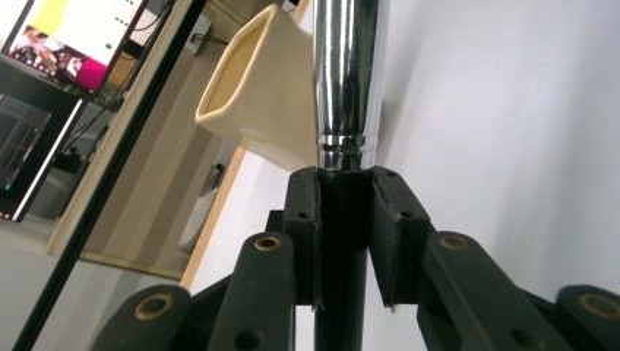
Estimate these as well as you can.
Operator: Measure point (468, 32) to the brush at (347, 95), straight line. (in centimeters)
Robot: Around 18.6 cm
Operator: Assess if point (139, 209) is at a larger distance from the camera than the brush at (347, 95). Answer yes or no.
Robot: Yes
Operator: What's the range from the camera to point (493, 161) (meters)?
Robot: Around 0.167 m
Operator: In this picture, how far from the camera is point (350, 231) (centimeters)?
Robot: Around 8.9 cm
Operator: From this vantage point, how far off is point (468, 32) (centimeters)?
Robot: Around 21.5 cm
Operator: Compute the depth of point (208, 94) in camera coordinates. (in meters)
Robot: Around 0.246 m
